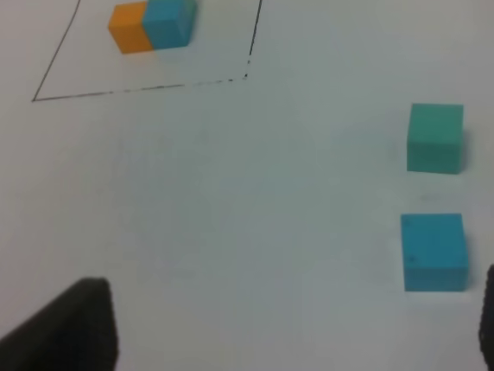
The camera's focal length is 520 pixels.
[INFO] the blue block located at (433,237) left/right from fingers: 104 mm right
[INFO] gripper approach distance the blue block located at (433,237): 194 mm
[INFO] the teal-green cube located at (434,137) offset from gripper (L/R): 120 mm right
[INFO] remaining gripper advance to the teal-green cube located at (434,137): 258 mm
